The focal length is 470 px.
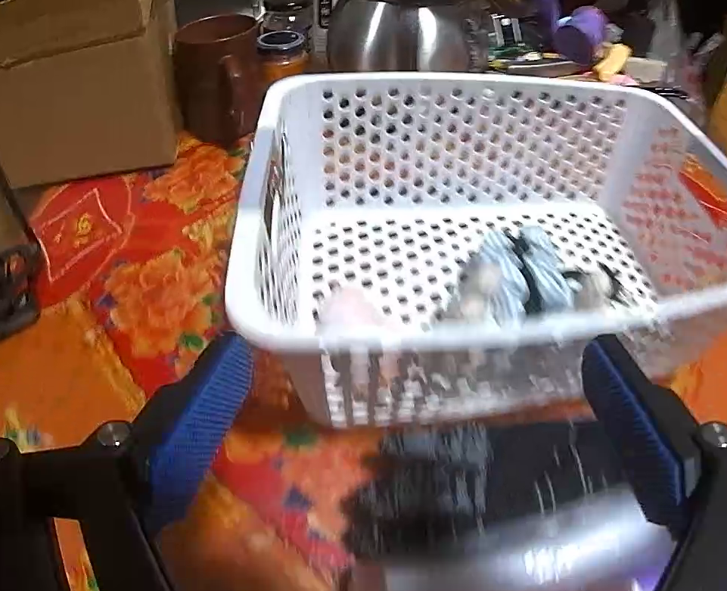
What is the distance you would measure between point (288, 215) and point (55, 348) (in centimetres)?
20.6

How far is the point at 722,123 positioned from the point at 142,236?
0.876 meters

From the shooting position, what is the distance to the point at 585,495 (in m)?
0.186

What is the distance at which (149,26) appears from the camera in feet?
1.016

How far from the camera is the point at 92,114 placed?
0.348 m

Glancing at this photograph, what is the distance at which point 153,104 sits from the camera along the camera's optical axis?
36.1cm

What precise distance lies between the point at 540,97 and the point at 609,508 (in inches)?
11.02

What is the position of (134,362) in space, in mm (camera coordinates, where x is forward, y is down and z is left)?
(290, 52, 157)

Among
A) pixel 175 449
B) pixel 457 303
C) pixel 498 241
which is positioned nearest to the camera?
pixel 175 449

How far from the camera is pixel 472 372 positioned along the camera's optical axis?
192 millimetres

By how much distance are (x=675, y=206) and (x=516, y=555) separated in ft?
0.893

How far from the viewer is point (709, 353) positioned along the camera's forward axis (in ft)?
0.935

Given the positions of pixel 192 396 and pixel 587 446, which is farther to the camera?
pixel 587 446

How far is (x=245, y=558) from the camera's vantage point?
0.218m

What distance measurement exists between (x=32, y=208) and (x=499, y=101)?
449 mm

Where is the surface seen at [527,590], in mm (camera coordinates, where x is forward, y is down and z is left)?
(147, 120, -58)

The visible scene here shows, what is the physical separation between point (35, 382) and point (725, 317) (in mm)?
439

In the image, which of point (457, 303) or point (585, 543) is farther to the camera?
point (457, 303)

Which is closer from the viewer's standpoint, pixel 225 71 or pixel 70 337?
pixel 70 337

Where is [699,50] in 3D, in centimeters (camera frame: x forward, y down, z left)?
(65.3, -46.6, -67.4)

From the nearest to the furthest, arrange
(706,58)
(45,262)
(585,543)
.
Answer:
(585,543) → (45,262) → (706,58)

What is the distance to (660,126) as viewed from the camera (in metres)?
0.289

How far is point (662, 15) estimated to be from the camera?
2.095 feet
